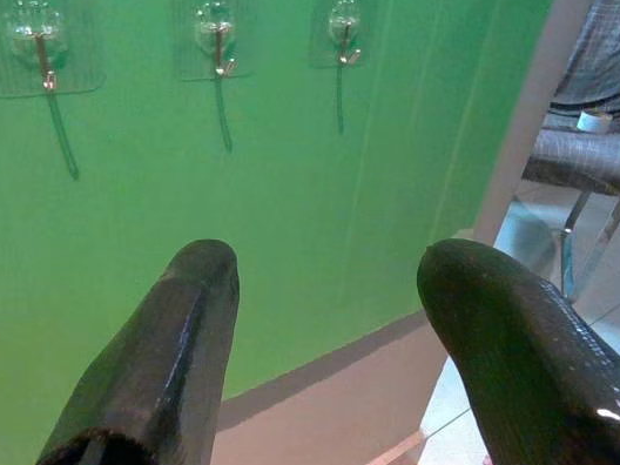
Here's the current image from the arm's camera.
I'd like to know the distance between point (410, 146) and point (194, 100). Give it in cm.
roughly 19.7 centimetres
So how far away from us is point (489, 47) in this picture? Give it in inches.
That's 15.4 inches.
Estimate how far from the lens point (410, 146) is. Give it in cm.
Point (410, 146) sits about 39.9 centimetres away.
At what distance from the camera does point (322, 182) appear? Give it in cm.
The depth is 36.1 centimetres.
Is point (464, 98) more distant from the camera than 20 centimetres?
yes
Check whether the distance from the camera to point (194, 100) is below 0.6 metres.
yes
